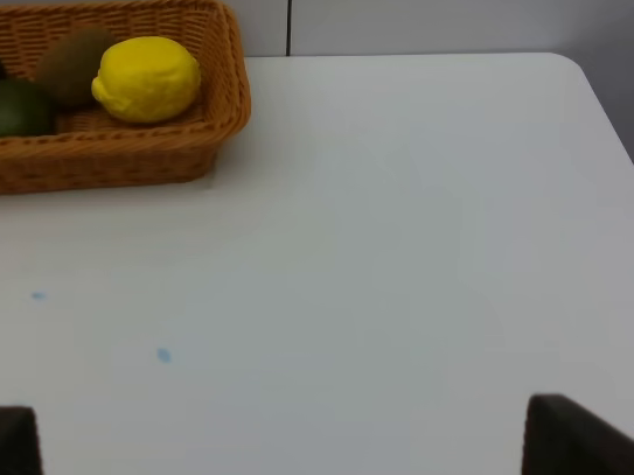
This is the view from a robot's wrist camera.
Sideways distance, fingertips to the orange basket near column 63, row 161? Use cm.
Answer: 14.2 cm to the left
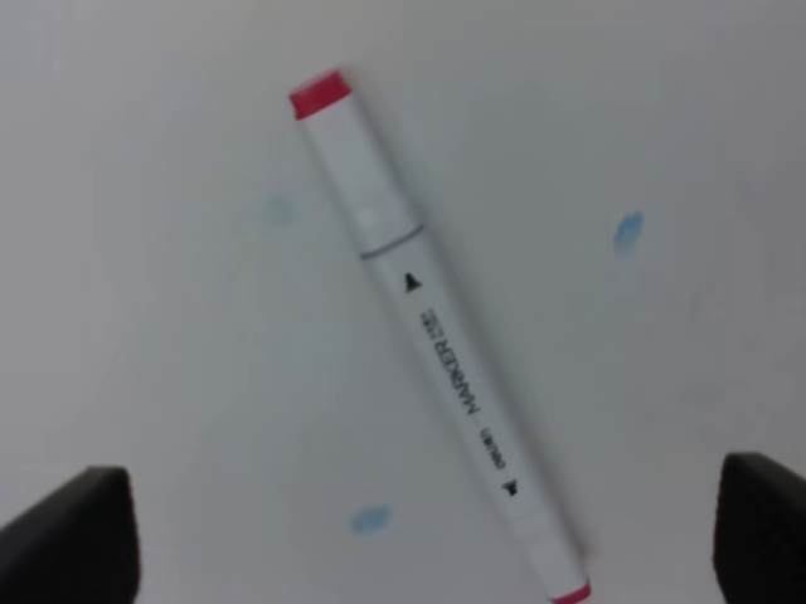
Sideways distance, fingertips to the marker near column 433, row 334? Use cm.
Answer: 0.4 cm to the right
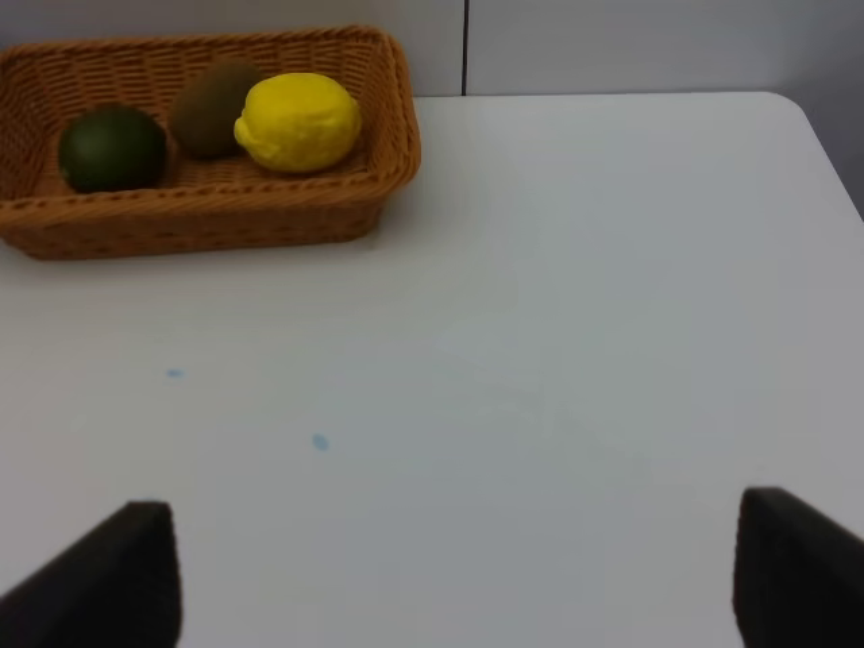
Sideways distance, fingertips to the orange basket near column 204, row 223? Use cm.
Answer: 14.4 cm to the left
